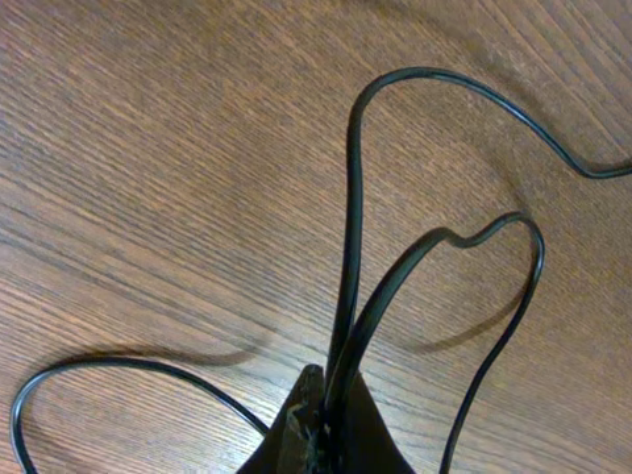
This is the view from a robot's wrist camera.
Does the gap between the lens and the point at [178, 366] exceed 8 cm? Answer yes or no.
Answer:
Yes
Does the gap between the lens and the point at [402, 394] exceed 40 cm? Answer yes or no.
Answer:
No
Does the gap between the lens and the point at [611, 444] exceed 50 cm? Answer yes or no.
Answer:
No
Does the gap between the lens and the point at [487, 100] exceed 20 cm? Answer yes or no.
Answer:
No
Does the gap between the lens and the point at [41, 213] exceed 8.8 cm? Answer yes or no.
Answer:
Yes
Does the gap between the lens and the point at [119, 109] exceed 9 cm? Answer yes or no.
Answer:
Yes
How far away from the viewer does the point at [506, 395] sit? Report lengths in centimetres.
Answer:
20.6
